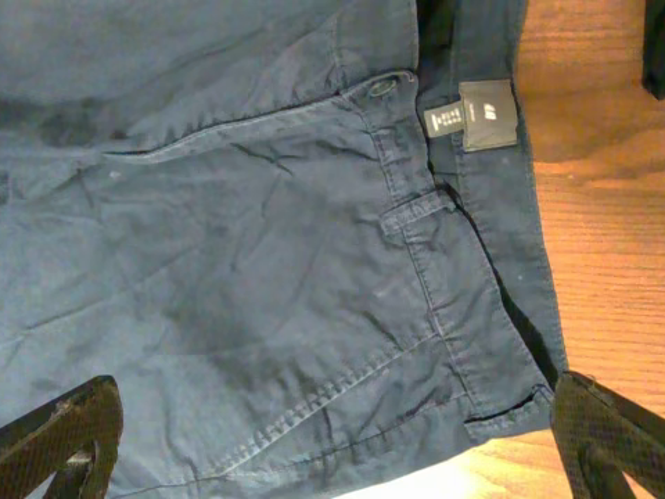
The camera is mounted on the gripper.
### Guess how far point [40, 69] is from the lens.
0.309 meters or so.

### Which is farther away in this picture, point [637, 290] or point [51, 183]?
Point [51, 183], by depth.

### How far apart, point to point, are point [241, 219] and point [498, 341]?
0.173 meters

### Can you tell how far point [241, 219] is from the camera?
That's 0.292 meters.

